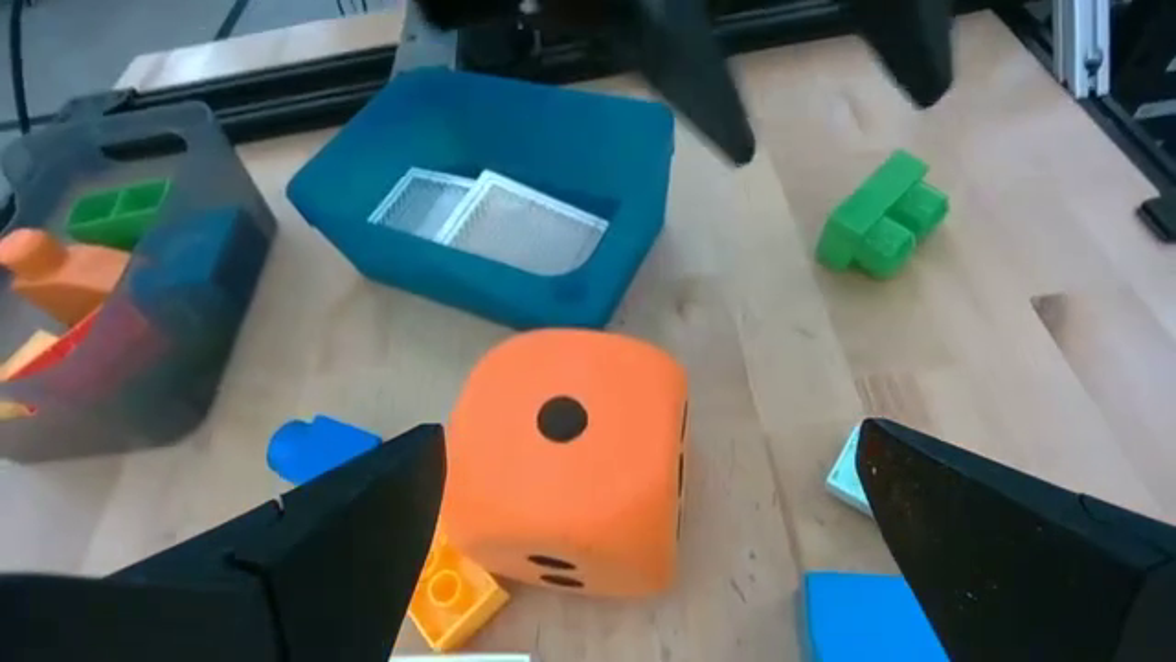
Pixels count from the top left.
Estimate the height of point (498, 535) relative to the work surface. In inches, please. 2.8
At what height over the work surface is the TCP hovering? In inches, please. 6.1
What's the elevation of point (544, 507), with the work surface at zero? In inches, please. 3.1
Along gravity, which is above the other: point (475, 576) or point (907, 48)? point (907, 48)
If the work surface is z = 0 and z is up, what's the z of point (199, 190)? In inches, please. 2.6
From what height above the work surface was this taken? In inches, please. 10.1
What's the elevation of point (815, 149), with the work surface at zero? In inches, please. 0.0
